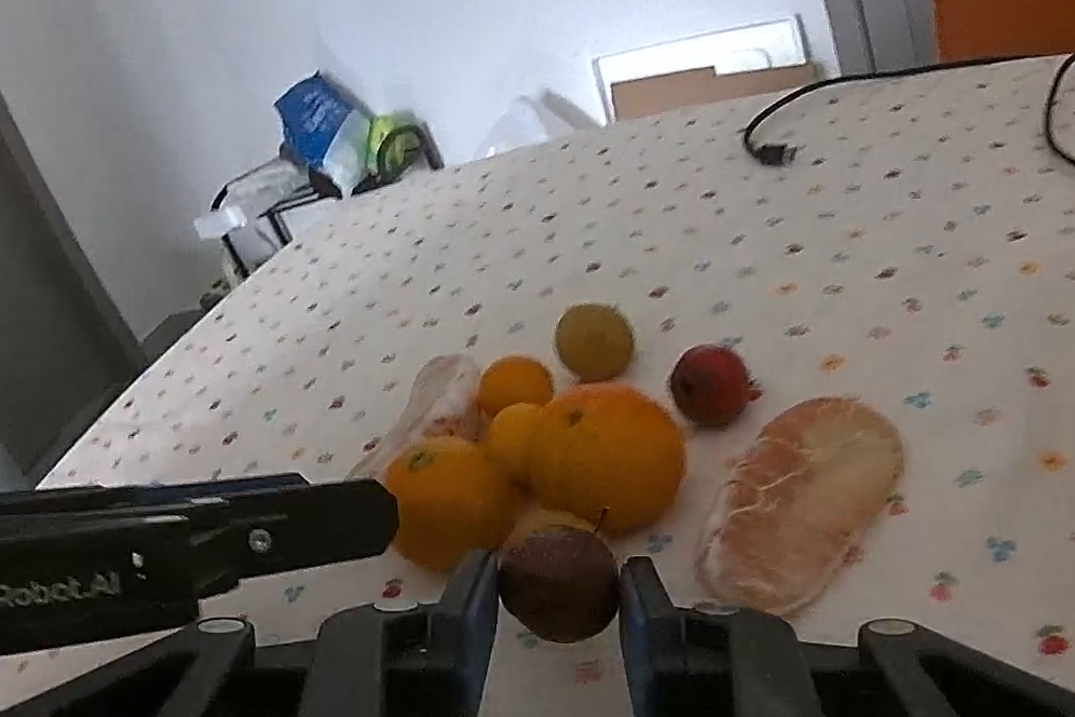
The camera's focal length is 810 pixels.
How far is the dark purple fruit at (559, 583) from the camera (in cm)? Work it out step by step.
Physical size ≈ 1.8 cm
Opposite edges: (559, 531), (559, 643)
Apparent size = 643 - 531 = 112 px
Distance = focal length × physical size / apparent size = 810 × 1.8 / 112 = 13.0 cm
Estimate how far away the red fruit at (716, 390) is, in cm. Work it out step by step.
Physical size ≈ 2.5 cm
Opposite edges: (681, 355), (742, 416)
Apparent size = √((742 - 681)² + (416 - 355)²) = 86 px
Distance = focal length × physical size / apparent size = 810 × 2.5 / 86 = 23.5 cm
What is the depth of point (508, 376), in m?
0.26
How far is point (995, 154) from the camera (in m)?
0.31
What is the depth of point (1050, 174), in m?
0.28
